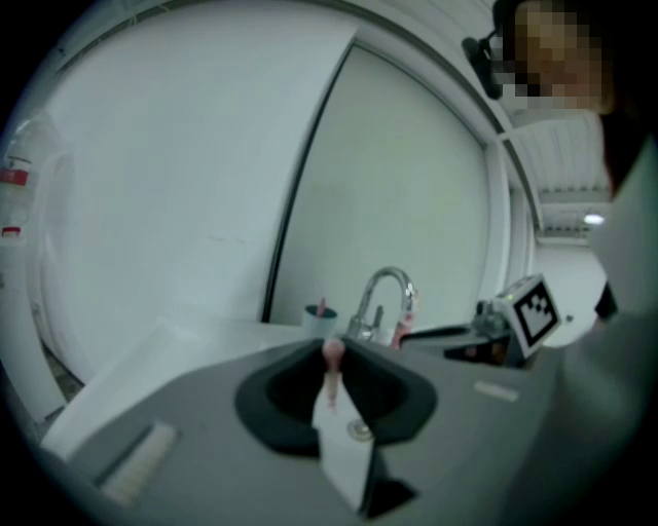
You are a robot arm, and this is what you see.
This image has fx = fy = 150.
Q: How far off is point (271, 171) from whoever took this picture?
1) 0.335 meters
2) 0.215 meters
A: 1) 0.335 meters
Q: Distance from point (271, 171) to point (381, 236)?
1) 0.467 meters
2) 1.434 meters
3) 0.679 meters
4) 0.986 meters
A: 1) 0.467 meters
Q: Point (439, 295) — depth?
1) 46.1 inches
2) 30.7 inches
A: 2) 30.7 inches
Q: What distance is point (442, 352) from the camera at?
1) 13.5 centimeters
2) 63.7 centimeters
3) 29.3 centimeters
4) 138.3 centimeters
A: 1) 13.5 centimeters
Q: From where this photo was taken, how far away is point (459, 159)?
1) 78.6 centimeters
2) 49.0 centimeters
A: 1) 78.6 centimeters
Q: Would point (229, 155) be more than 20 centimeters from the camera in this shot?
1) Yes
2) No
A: 1) Yes
